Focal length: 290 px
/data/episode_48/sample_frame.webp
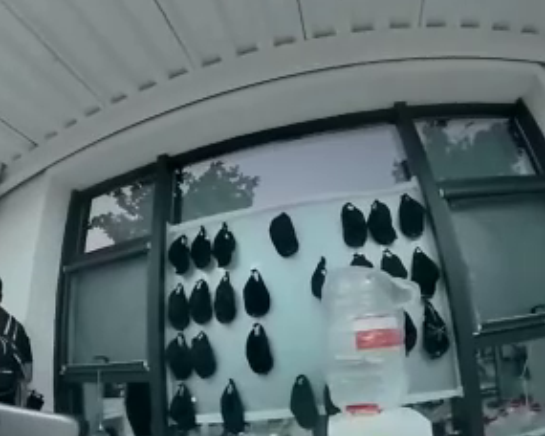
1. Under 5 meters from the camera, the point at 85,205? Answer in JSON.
{"answer": true}
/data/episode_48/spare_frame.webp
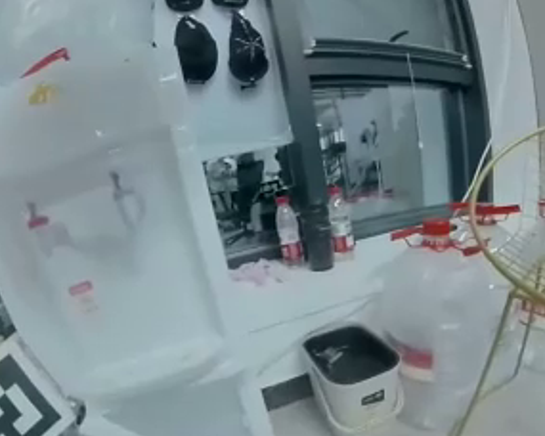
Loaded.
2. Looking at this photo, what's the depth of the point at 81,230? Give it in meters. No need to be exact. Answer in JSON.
{"answer_m": 0.3}
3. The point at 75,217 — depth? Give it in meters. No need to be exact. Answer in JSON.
{"answer_m": 0.3}
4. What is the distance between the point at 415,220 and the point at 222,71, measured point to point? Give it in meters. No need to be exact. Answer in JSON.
{"answer_m": 1.0}
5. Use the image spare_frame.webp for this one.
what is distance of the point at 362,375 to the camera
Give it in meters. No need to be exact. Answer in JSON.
{"answer_m": 0.7}
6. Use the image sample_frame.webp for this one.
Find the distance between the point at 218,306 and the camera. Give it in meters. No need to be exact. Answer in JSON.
{"answer_m": 1.6}
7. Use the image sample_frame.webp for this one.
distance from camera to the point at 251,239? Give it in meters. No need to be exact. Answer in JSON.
{"answer_m": 1.8}
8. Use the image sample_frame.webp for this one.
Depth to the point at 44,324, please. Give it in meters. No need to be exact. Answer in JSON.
{"answer_m": 1.7}
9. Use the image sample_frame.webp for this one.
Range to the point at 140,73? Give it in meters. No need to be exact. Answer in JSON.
{"answer_m": 1.9}
